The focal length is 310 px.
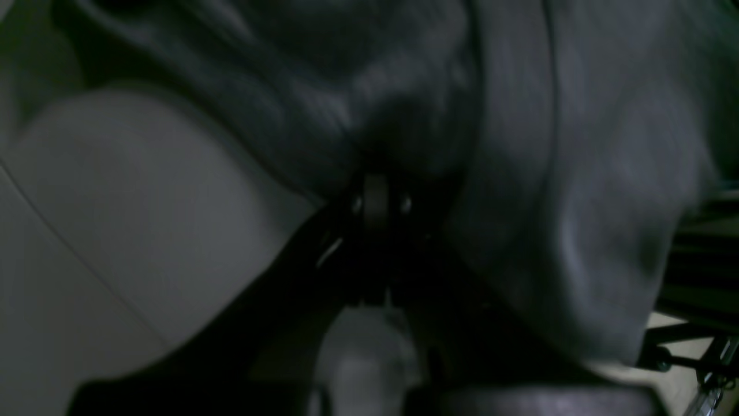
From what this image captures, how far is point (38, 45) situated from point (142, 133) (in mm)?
40

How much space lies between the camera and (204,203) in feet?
0.367

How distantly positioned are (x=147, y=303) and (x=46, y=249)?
0.034m

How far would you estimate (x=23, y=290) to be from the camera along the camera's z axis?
9.7cm

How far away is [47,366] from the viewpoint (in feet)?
0.325

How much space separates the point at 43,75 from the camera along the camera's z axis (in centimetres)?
9.9

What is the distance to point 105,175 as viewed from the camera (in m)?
0.102

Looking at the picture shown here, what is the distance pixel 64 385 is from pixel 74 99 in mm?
94

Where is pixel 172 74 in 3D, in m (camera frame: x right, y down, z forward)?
(-0.069, -0.046, 0.105)

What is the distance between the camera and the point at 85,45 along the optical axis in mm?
102

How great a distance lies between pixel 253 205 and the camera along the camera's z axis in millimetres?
117

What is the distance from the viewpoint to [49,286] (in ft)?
0.324

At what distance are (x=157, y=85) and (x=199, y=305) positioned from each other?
0.077 metres

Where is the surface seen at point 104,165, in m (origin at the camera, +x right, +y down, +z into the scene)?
(-0.090, -0.015, 0.103)

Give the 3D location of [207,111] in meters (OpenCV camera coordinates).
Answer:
(-0.059, -0.035, 0.110)

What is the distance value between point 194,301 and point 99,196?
0.046 metres

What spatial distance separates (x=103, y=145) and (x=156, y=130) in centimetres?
1.7

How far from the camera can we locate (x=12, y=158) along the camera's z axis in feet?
0.313
